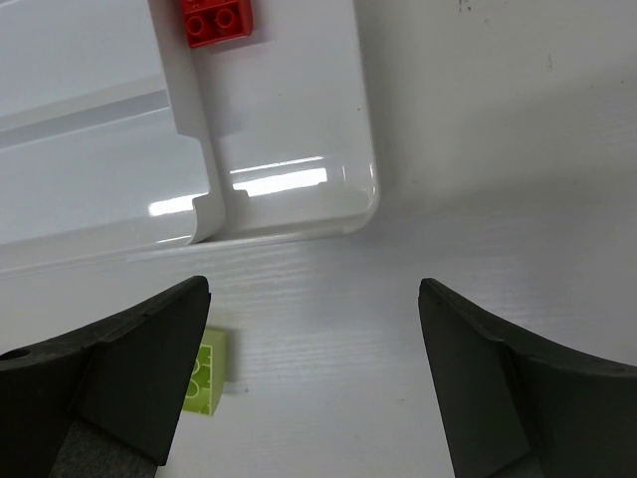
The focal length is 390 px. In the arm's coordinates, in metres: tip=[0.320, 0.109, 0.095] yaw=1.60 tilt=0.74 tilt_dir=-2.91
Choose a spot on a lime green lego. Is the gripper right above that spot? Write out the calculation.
Lime green lego: pixel (206, 378)
Where the gripper would land: (343, 248)
Gap right in the picture ≈ -0.079 m
Gap up in the picture ≈ -0.079 m
Picture right, in the arm's axes = (cos(yaw), sin(yaw)) = (cos(1.60), sin(1.60)) = (-0.029, 1.000)
Picture up, in the arm's axes = (-sin(yaw), cos(yaw)) = (-1.000, -0.029)
Move = gap right × picture right + gap up × picture up = -0.079 × (-0.029, 1.000) + (-0.079) × (-1.000, -0.029) = (0.081, -0.077) m
Goal = tip + move = (0.320, 0.109) + (0.081, -0.077) = (0.401, 0.032) m
Length of the move = √(0.081² + (-0.077)²) = 0.112 m
Lined up (within 0.02 m)? 0.112 ≥ 0.02, so no
